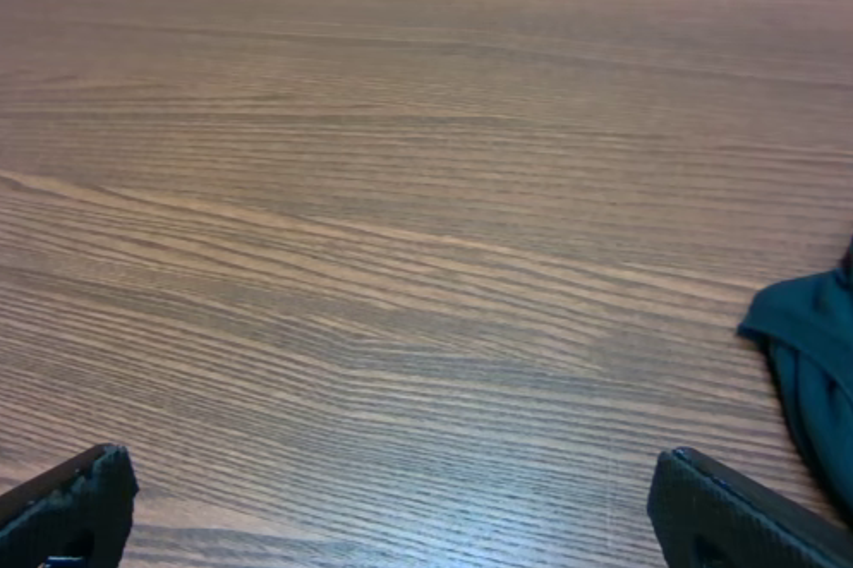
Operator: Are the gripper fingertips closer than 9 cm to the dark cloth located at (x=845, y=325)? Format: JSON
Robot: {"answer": false}
